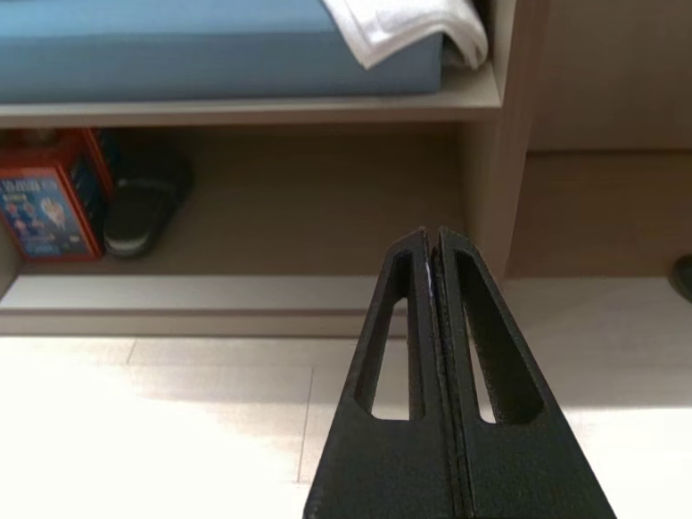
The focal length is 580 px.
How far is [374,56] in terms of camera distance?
0.633m

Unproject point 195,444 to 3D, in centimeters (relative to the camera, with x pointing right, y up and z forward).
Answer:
(-22.1, -27.4, 87.2)

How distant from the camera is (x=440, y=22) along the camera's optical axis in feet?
2.060

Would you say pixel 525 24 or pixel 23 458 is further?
pixel 23 458

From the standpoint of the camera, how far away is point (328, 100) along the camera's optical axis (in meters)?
0.688

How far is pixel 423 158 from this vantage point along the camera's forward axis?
3.919 ft

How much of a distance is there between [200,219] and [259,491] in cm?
51.9

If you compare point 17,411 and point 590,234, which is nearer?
point 17,411

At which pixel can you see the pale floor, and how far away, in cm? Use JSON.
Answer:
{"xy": [74, 443], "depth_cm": 89.1}

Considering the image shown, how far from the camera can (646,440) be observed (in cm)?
81.0

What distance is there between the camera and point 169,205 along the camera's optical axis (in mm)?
1088

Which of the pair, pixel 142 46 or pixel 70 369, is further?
pixel 70 369

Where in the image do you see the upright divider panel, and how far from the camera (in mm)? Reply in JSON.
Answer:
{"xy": [498, 185], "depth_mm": 745}

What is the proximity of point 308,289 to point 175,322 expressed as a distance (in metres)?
0.231

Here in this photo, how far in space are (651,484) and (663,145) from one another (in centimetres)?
80.1

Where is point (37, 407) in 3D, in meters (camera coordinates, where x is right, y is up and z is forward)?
(-0.486, -0.233, 0.941)

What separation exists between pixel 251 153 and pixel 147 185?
0.243m

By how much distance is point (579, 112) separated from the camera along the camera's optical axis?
1221 mm

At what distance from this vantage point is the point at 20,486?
852 millimetres
